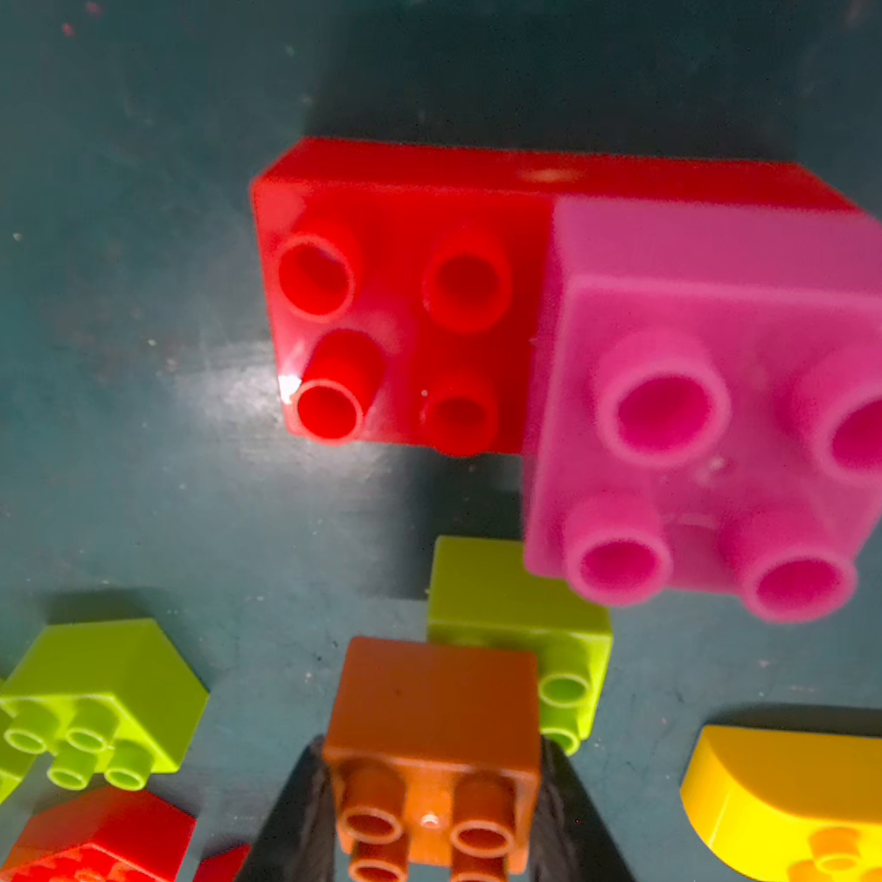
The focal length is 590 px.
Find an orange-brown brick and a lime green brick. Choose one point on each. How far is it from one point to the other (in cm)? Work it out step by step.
Orange-brown brick: pixel (430, 751), depth ≈ 8.3 cm
Lime green brick: pixel (494, 605), depth ≈ 9.9 cm
Gap in the image plane ≈ 1.9 cm
Depth gap = 9.9 - 8.3 = 1.6 cm
Distance = √(gap in the image plane² + depth gap²) = √(1.9² + 1.6²) = 2.5 cm
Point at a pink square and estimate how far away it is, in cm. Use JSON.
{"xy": [762, 347], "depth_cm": 4.7}
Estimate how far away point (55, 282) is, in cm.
9.4
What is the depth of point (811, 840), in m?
0.130
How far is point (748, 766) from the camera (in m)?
0.135
